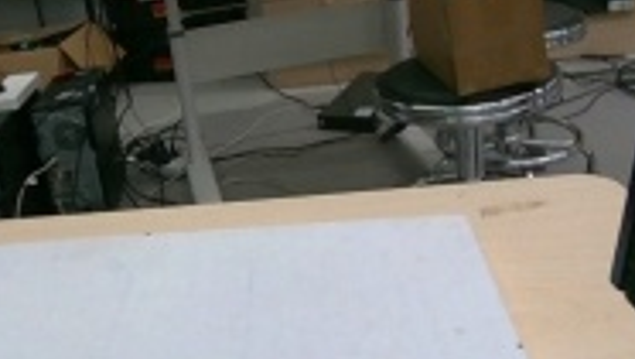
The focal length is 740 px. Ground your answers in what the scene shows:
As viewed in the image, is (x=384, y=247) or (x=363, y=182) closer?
(x=384, y=247)

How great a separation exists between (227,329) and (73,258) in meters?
0.132

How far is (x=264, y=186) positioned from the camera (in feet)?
6.695

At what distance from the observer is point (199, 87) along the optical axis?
2.942 meters

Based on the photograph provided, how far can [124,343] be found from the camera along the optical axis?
14.62 inches

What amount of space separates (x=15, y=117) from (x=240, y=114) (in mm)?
1022

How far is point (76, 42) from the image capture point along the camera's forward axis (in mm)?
2637

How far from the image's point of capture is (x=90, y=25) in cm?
279.3

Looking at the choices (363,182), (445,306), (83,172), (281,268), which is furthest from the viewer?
(363,182)

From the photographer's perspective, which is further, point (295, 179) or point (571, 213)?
point (295, 179)

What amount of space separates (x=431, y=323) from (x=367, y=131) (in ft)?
6.473

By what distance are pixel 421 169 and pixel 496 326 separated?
5.484 ft

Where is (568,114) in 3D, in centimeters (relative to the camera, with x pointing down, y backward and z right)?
(-20.0, -236.4, 73.1)

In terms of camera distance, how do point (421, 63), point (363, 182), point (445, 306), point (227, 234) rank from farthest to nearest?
point (363, 182) > point (421, 63) > point (227, 234) > point (445, 306)

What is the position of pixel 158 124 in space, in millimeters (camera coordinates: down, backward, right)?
(-196, -2629, -574)

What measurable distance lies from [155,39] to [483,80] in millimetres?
1909

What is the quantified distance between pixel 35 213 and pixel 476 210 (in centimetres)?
151.3

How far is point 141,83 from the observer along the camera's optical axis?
118.57 inches

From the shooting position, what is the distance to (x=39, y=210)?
1.793 m

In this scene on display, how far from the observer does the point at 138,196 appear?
2.036 meters

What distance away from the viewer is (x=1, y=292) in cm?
42.0

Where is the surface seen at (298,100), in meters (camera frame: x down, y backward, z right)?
(-0.280, -2.656, -0.073)

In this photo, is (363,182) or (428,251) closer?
(428,251)
